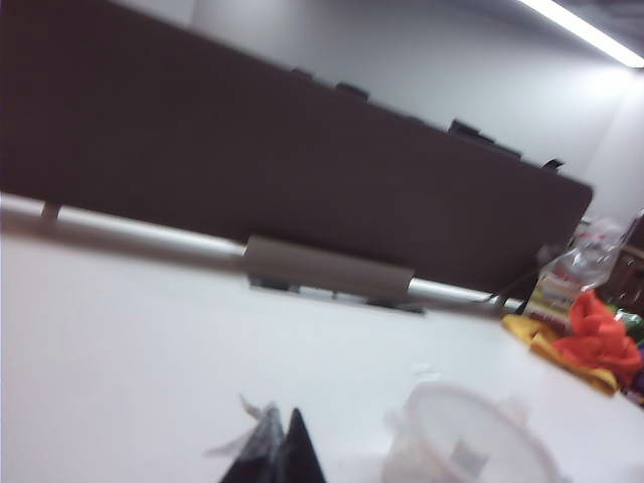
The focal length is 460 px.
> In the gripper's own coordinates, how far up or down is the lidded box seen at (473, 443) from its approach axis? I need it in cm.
down 32.6
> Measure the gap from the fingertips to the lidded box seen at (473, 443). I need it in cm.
43.6
